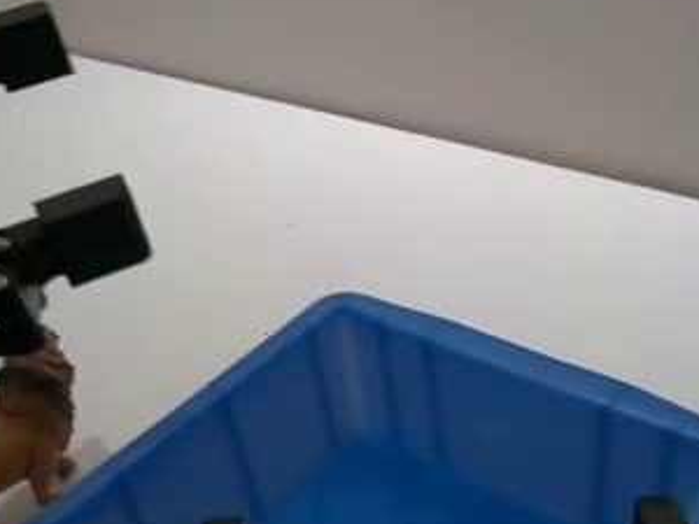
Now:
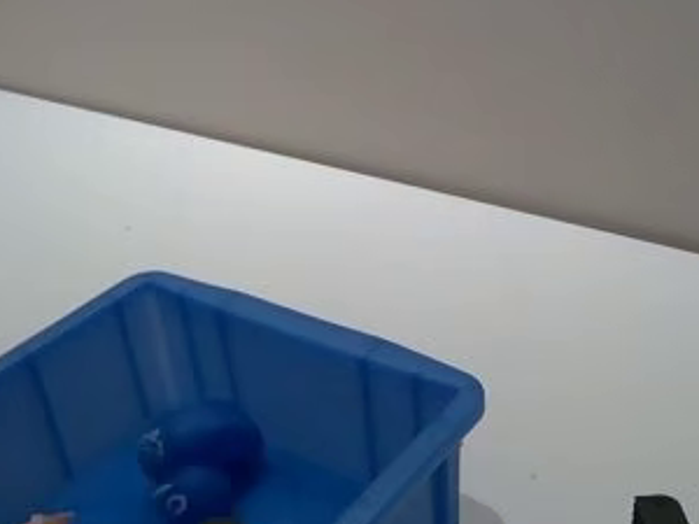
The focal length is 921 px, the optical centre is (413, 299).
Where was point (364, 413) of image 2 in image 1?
[597, 464]
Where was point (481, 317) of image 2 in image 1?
[692, 334]
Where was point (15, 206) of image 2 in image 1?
[172, 202]
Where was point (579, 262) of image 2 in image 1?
out of view
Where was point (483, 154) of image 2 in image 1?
[677, 144]
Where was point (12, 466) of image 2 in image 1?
[207, 513]
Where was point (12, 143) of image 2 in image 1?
[163, 132]
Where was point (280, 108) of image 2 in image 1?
[444, 92]
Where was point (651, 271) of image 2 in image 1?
out of view
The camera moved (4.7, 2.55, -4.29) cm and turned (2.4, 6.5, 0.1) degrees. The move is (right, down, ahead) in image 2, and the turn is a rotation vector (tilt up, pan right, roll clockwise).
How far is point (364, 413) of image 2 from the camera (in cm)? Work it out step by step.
Match in image 1: (597, 464)
Lens distortion: small
Corrected for the turn = (597, 464) rotated by (-2.4, -6.5, -0.1) degrees = (492, 501)
Shift in x = 492 − 364 = 128 px
Pixels from centre = 492 − 413 = 79 px
Depth = (focal length × move right − pixels from centre × move ahead) / shift = (921 × 4.7 − 79 × (-4.29)) / 128 = (4328.7 − (-338.91)) / 128 = 4667.61 / 128 = 36.5 cm
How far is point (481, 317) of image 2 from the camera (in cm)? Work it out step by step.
Match in image 1: (692, 334)
Lens distortion: small
Corrected for the turn = (692, 334) rotated by (-2.4, -6.5, -0.1) degrees = (582, 371)
Shift in x = 582 − 481 = 101 px
Pixels from centre = 582 − 413 = 169 px
Depth = (focal length × move right − pixels from centre × move ahead) / shift = (921 × 4.7 − 169 × (-4.29)) / 101 = (4328.7 − (-725.01)) / 101 = 5053.71 / 101 = 50.0 cm
